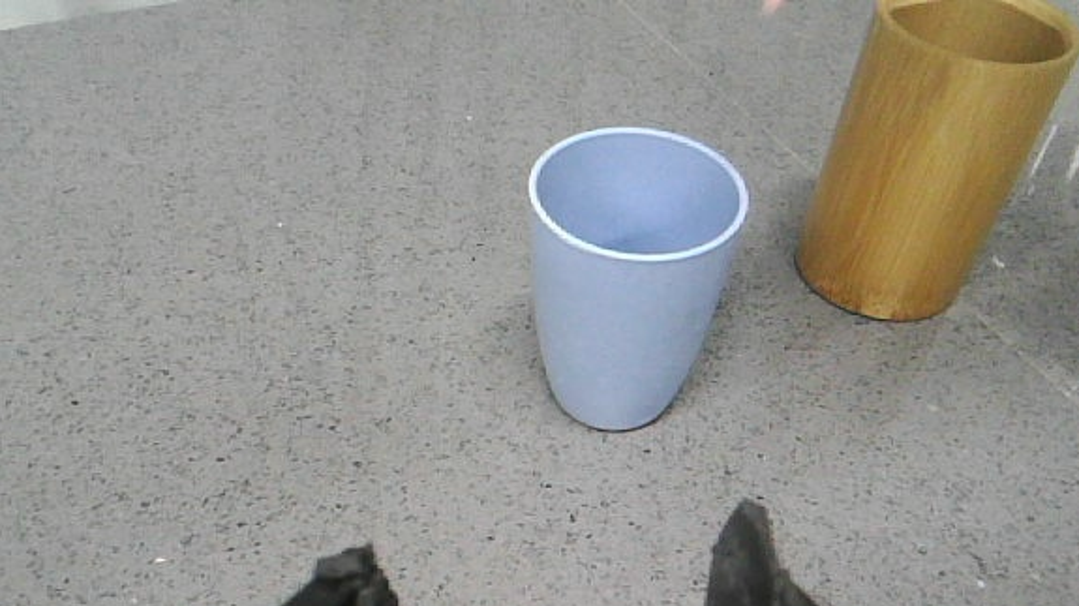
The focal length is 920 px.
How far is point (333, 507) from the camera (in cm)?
35.9
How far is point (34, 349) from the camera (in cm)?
40.7
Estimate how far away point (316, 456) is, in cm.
37.5
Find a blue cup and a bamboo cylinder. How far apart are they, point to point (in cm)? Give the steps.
Blue cup: pixel (638, 207), depth ≈ 37.1 cm
Bamboo cylinder: pixel (956, 83), depth ≈ 35.8 cm
Offset across the image ≈ 12.9 cm
Depth offset = 37.1 - 35.8 = 1.3 cm
Distance = √(offset across the image² + depth offset²) = √(12.9² + 1.3²) = 13.0 cm
